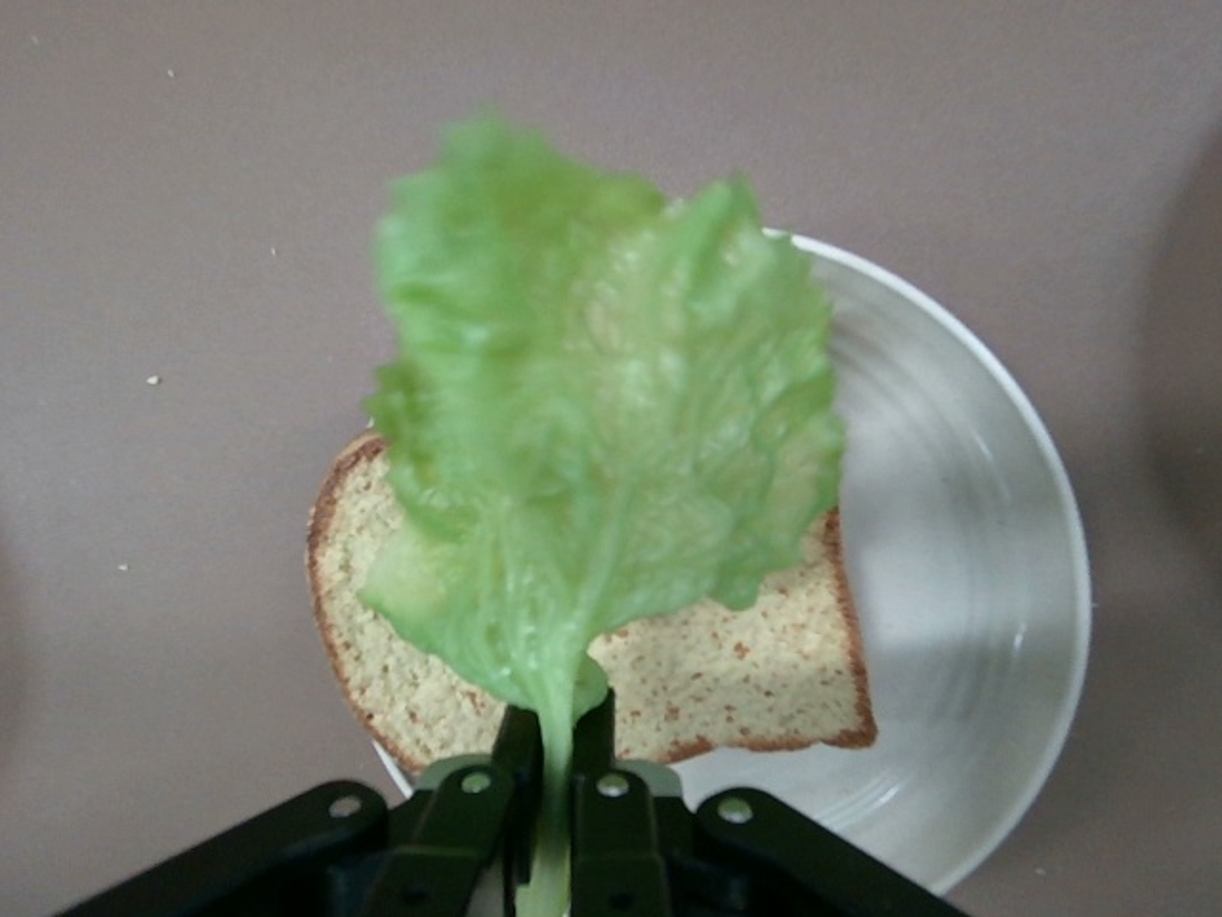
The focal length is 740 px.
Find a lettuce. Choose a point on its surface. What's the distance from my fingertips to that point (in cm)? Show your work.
Where the fingertips would meet: pixel (567, 731), depth ≈ 16.4 cm
Lettuce: pixel (600, 405), depth ≈ 13.8 cm
Forward = object depth - fingertip depth = 13.8 - 16.4 = -2.6 cm
Right of the fingertips ≈ 0.8 cm
Down from the fingertips ≈ -7.0 cm
Straight-line distance = √(forward² + right² + down²) = √((-2.6)² + 0.8² + (-7.0)²) = 7.5 cm
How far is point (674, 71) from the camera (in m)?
0.210
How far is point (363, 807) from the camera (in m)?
0.111
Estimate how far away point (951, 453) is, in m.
0.194
